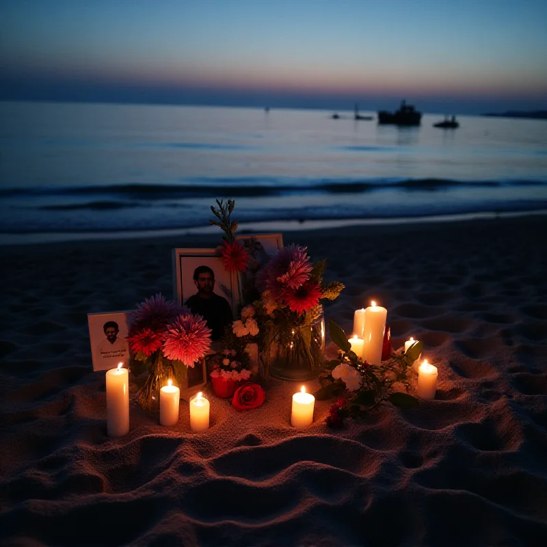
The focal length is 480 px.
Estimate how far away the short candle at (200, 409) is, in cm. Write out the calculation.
Edges: (199, 391), (199, 431)
Physical size ≈ 17.5 cm
Size in pixels = 431 − 391 = 40 px
Depth = focal length × physical size / size in pixels = 480 × 17.5 / 40 = 210.0 cm
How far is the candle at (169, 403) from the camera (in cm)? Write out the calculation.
Edges: (169, 379), (169, 426)
Physical size ≈ 21.1 cm
Size in pixels = 426 − 379 = 47 px
Depth = focal length × physical size / size in pixels = 480 × 21.1 / 47 = 215.5 cm
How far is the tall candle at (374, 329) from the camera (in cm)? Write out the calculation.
Edges: (377, 305), (370, 364)
Physical size ≈ 31.3 cm
Size in pixels = √((377 − 370)² + (364 − 305)²) = 59 px
Depth = focal length × physical size / size in pixels = 480 × 31.3 / 59 = 254.6 cm
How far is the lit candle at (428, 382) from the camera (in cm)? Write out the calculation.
Edges: (426, 359), (424, 399)
Physical size ≈ 19.8 cm
Size in pixels = √((426 − 424)² + (399 − 359)²) = 40 px
Depth = focal length × physical size / size in pixels = 480 × 19.8 / 40 = 237.6 cm
